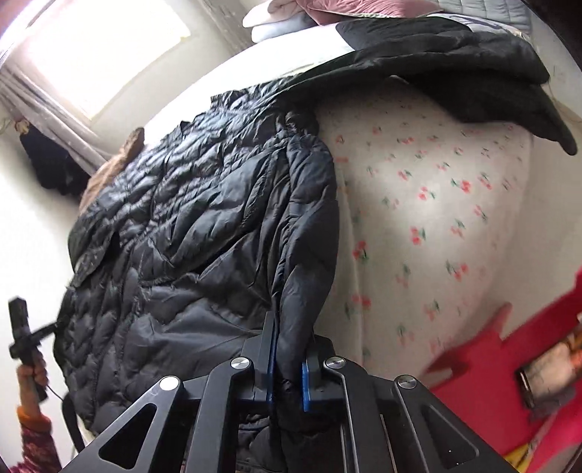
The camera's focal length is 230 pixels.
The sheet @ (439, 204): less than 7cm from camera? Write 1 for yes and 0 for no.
0
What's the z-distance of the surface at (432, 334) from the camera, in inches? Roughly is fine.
5in.
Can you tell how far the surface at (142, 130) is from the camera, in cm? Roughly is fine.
80cm.
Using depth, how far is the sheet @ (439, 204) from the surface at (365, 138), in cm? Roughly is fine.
12cm.
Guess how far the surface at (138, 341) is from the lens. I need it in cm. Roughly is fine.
17cm.
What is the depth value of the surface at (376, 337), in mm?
143mm.
